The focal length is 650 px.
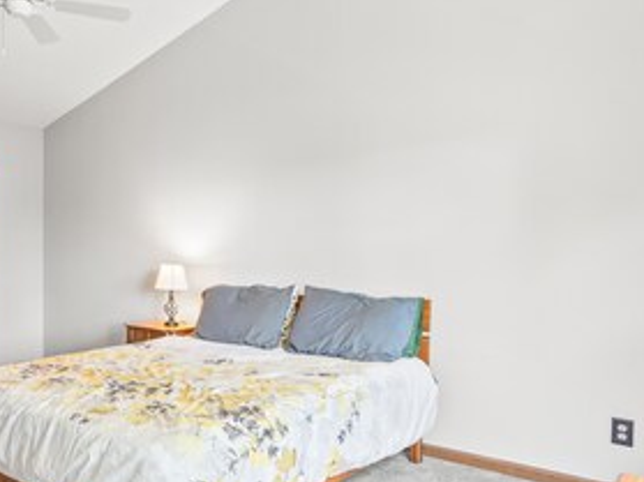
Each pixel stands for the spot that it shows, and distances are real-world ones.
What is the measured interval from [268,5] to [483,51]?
1.49 metres

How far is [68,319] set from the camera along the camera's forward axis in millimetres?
5603

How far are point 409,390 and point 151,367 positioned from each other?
136 cm

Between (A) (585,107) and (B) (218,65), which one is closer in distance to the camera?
(A) (585,107)

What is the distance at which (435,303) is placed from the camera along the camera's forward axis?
401 centimetres

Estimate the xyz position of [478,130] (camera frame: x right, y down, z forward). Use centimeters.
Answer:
(81, -60, 392)

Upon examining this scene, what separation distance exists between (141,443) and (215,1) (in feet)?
11.6

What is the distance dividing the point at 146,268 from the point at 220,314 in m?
1.26

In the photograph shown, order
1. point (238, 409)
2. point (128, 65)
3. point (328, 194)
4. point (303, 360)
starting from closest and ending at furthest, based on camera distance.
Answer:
point (238, 409) → point (303, 360) → point (328, 194) → point (128, 65)

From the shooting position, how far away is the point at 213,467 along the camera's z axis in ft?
6.98

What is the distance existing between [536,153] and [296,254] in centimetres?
153

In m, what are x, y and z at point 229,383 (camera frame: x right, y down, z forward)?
(-0.43, 0.65, 2.88)

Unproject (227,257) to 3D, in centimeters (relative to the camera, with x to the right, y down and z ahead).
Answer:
(-72, 12, 472)

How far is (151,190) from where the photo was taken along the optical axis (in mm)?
5102

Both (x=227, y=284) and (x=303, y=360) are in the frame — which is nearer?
(x=303, y=360)

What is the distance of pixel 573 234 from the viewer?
370 cm

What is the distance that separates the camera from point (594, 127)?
367 centimetres

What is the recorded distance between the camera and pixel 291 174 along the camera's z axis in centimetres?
447

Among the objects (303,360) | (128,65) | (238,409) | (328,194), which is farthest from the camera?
(128,65)

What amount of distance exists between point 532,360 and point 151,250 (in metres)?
2.85

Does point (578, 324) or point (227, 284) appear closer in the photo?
point (578, 324)

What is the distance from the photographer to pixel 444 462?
154 inches

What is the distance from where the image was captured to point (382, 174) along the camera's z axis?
4.17 meters
